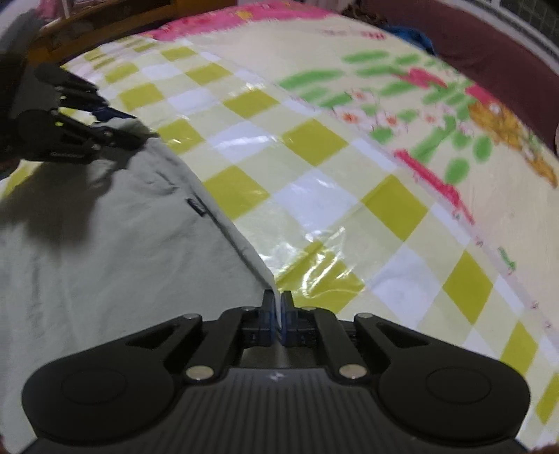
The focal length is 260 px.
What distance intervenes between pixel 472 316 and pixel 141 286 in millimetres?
279

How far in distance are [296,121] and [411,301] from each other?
23.0 cm

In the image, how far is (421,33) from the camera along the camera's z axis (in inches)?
35.97

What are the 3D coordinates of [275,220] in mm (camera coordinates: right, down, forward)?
(-1, -12, 216)

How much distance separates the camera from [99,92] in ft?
0.98

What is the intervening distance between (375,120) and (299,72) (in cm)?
15.5

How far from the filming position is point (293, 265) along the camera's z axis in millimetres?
195

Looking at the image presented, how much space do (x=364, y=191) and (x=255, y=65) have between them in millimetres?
297

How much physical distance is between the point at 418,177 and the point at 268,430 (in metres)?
0.28

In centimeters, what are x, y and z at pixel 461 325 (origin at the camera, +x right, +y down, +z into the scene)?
(16.6, 8.1, 18.0)

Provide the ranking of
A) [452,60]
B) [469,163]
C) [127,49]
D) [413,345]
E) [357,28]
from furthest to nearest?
[452,60] → [357,28] → [127,49] → [469,163] → [413,345]

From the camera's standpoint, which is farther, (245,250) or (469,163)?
(469,163)

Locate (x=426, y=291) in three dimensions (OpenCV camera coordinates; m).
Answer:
(0.127, 0.048, 0.191)

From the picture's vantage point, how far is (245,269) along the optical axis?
17.4cm

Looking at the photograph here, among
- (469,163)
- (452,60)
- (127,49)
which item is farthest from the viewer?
(452,60)

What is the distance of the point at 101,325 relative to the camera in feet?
0.47

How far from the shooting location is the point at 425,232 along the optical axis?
0.716ft

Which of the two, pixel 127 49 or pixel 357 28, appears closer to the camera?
pixel 127 49

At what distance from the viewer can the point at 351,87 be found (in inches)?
13.85

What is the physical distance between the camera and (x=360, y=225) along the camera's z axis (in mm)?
216

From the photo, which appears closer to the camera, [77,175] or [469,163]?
[77,175]

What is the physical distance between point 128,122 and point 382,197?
10.43 inches

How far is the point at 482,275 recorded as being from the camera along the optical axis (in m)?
0.20
